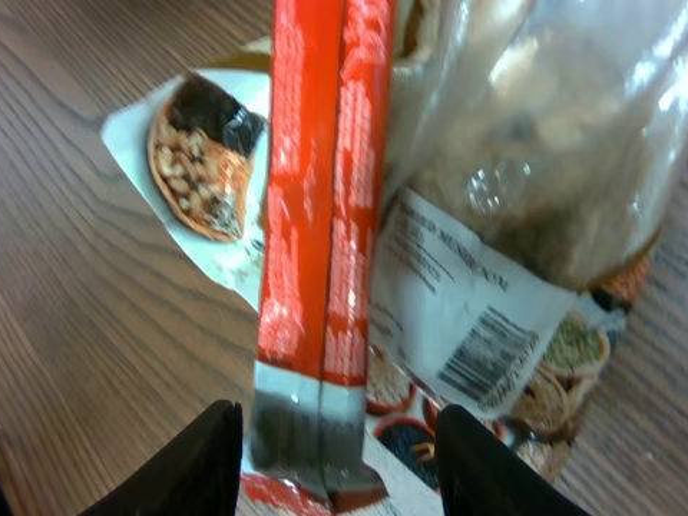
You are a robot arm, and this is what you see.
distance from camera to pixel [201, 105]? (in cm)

That's 11.7 cm.

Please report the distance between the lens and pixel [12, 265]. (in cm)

Depth: 24.0 cm.

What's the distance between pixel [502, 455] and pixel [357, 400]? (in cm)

Roughly 3.0 cm in a straight line.

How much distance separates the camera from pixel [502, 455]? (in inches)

The depth is 2.7 in.

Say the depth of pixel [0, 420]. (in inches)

About 9.8 in from the camera.

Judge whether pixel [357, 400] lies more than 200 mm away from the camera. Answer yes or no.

no

